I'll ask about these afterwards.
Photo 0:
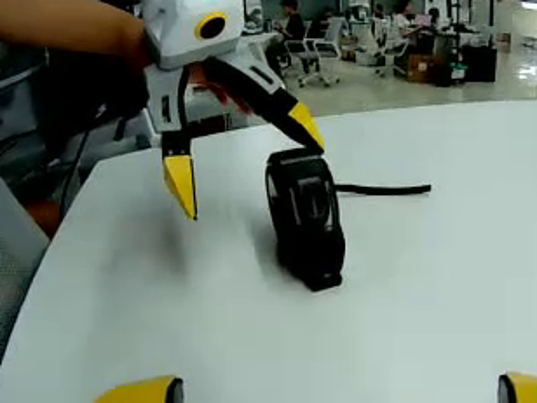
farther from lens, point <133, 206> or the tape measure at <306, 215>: Point <133, 206>
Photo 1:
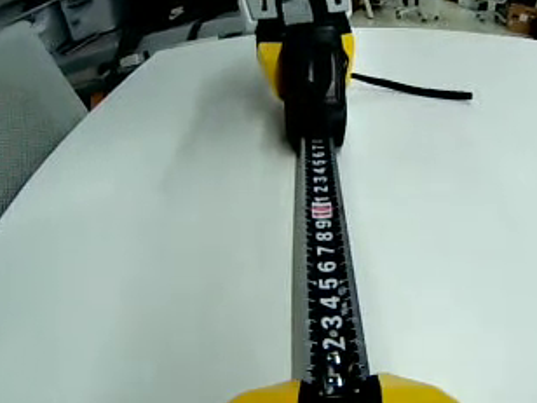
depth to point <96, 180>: 0.285 m
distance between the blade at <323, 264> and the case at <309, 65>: 0.140 m
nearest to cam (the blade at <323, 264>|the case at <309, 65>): The blade
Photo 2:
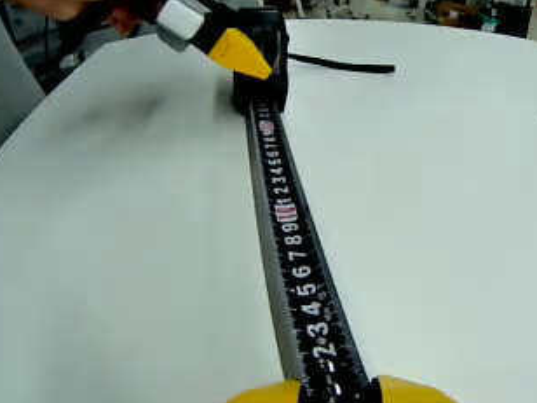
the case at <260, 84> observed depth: 0.286 m
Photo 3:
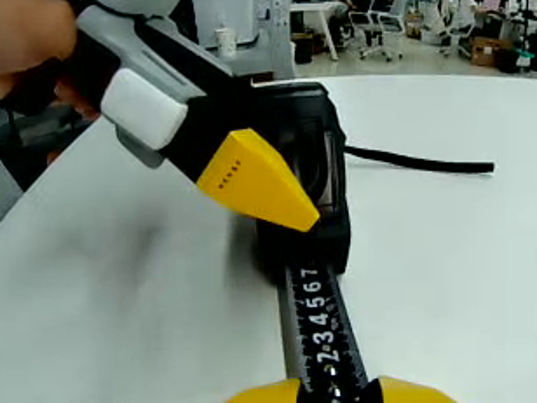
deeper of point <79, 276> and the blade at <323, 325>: Point <79, 276>
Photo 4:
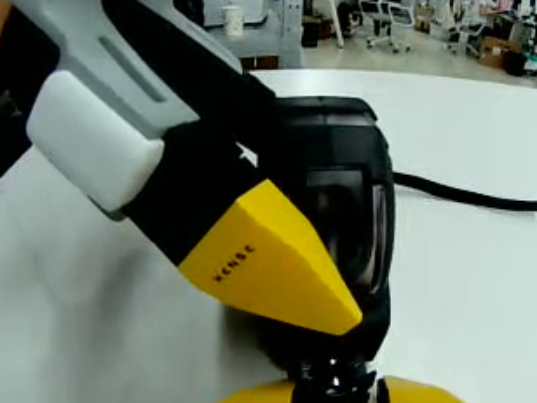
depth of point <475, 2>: 3.933 m
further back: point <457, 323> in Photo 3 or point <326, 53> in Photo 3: Point <326, 53> in Photo 3
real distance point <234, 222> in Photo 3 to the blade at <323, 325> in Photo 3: 0.111 m
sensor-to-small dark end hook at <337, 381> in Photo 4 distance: 0.115 m
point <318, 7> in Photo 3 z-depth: 3.883 m
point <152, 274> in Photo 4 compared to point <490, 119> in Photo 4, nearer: Point <152, 274> in Photo 4
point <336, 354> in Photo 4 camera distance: 0.119 m
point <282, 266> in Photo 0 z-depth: 0.301 m
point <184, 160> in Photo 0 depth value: 0.279 m
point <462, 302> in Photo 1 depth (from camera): 0.153 m
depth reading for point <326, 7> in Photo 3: 3.908 m
